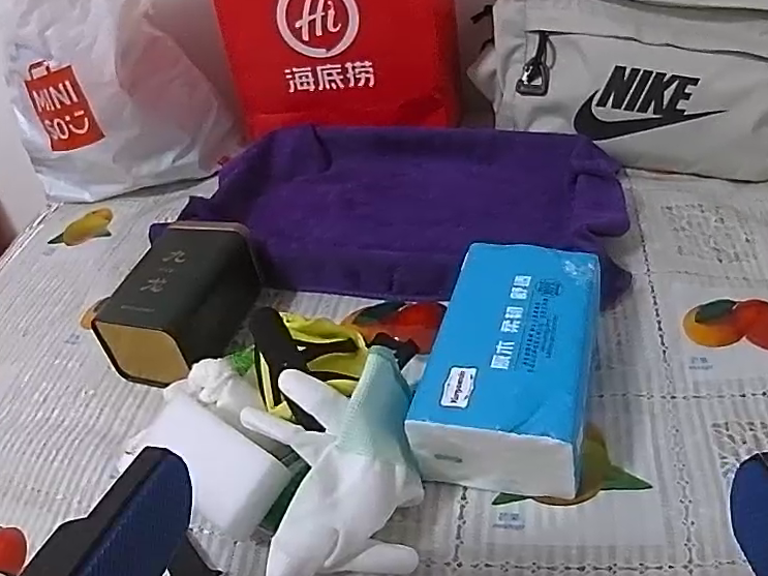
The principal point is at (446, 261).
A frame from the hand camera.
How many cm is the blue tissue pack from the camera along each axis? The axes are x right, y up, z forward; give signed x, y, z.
1.8, -7.3, 31.7
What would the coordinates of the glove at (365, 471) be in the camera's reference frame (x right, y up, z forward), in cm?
-4.9, -10.0, 30.7
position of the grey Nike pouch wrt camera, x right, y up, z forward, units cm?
18.2, 19.2, 55.2
